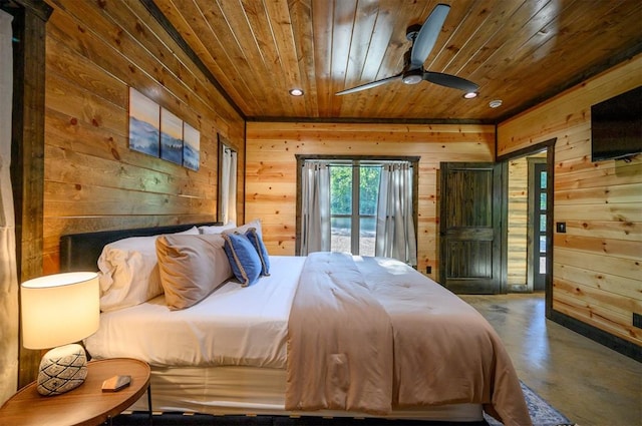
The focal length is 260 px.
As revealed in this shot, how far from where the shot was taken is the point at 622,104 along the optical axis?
2236 mm

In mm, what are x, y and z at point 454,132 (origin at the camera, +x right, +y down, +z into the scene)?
(2069, -1240, 4059)

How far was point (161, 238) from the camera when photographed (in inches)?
59.1

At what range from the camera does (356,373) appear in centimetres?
130

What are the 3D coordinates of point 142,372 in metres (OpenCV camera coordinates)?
(-0.80, 0.72, 1.19)

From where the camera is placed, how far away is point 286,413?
57.1 inches

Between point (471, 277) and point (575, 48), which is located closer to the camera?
point (575, 48)

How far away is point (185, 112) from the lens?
2330 mm

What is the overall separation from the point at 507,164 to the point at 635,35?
6.50 feet

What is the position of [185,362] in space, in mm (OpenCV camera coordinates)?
(-702, 772, 1356)

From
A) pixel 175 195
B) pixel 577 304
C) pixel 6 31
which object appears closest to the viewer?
pixel 6 31

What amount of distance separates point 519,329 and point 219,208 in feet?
11.7

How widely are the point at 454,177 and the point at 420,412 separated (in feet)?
11.0

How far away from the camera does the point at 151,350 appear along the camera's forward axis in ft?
4.40

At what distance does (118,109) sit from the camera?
162cm

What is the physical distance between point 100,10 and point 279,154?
8.81 ft

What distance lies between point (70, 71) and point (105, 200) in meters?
0.68

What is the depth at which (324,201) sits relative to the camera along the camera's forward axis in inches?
161

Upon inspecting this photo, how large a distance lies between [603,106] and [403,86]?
5.94 ft

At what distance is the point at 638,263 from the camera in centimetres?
222

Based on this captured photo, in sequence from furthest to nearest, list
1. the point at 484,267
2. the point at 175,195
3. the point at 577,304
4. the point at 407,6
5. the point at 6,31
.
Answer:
1. the point at 484,267
2. the point at 577,304
3. the point at 175,195
4. the point at 407,6
5. the point at 6,31

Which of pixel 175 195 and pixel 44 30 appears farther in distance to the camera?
pixel 175 195

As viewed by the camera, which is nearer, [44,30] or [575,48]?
[44,30]
